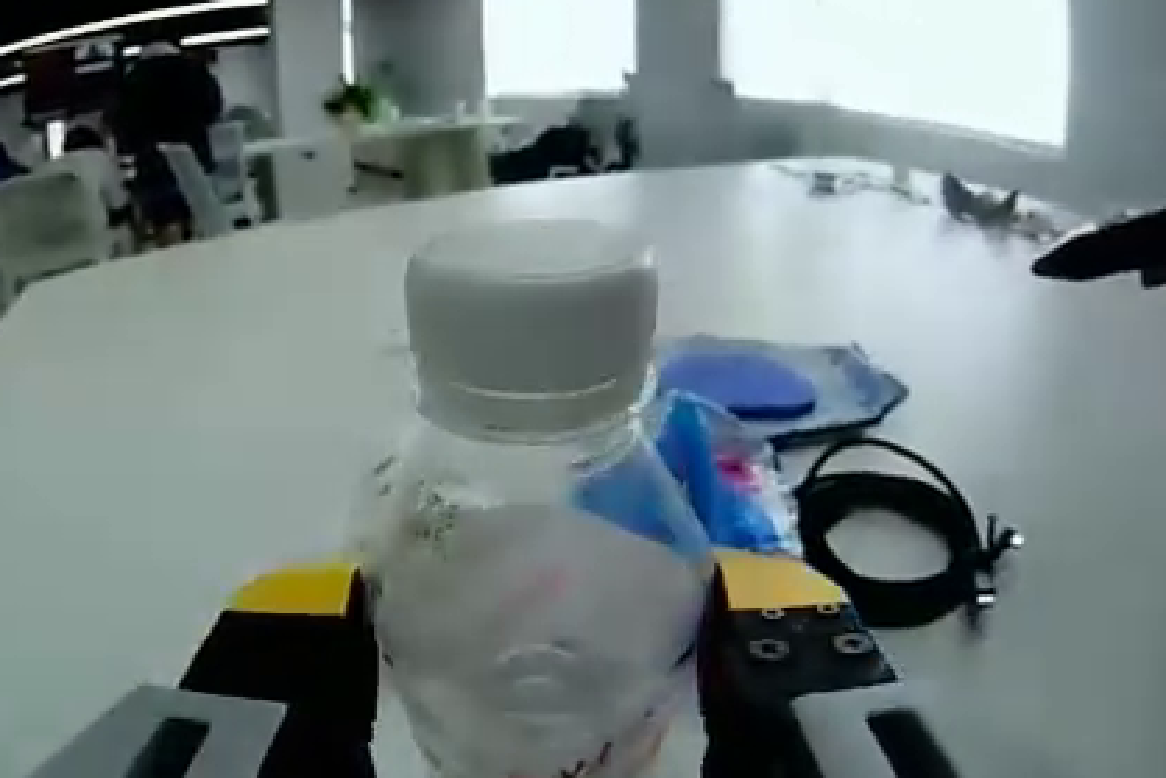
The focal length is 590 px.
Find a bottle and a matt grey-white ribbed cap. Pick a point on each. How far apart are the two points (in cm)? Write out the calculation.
Bottle: at (531, 589), depth ~ 7.1 cm
Matt grey-white ribbed cap: at (536, 324), depth ~ 6.8 cm
Offset across the image ~ 3.5 cm
Depth offset = 7.1 - 6.8 = 0.3 cm
Distance = sqrt(offset across the image**2 + depth offset**2) = sqrt(3.5**2 + 0.3**2) = 3.5 cm
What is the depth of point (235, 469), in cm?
31.3
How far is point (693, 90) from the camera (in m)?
1.63
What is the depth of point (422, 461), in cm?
7.9
